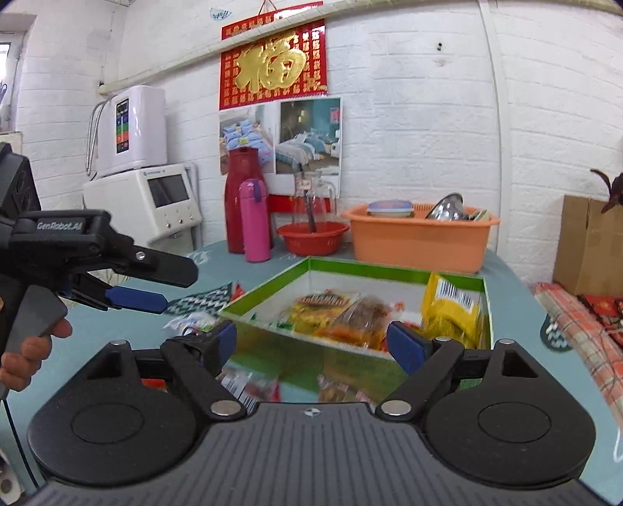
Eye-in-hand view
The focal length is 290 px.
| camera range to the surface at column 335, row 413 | 2.2 in. |
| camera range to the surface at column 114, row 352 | 2.8 in. |
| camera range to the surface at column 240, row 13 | 28.3 in. |
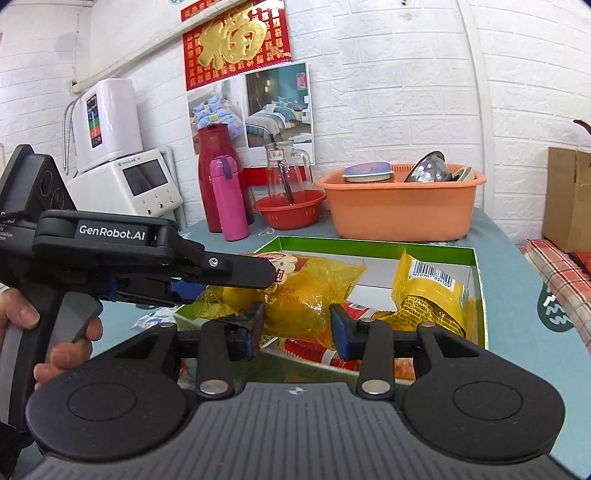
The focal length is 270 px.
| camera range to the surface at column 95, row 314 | 4.9 in. |
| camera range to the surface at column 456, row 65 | 19.7 in. |
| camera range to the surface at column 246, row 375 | 8.5 in. |
